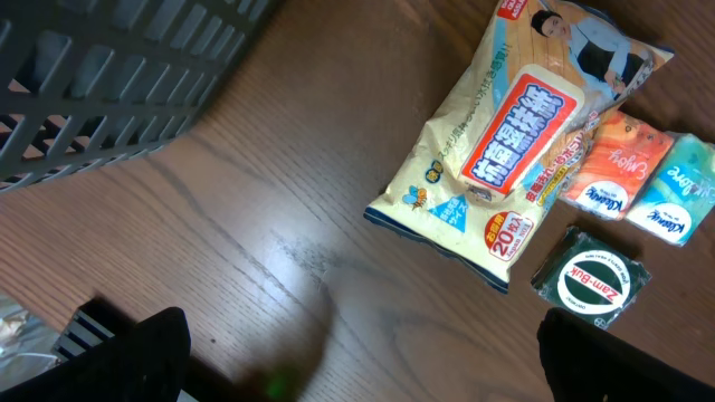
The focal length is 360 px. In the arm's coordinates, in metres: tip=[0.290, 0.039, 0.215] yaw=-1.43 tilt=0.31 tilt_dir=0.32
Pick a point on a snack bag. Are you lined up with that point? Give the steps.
Snack bag: at (520, 134)
Where the gripper would land: (372, 208)
Gap right in the image ≈ 0.105 m
Gap up in the image ≈ 0.059 m
Image right, in the arm's axes = (cos(yaw), sin(yaw)) = (cos(-1.43), sin(-1.43)) = (0.140, -0.990)
Image up, in the arm's axes = (-sin(yaw), cos(yaw)) = (0.990, 0.140)
Move = gap right × image right + gap up × image up = 0.105 × (0.140, -0.990) + 0.059 × (0.990, 0.140) = (0.073, -0.096) m
Goal = tip + move = (0.290, 0.039) + (0.073, -0.096) = (0.363, -0.057) m
Length of the move = √(0.073² + (-0.096)²) = 0.121 m
Lined up (within 0.02 m)? 0.121 ≥ 0.02, so no
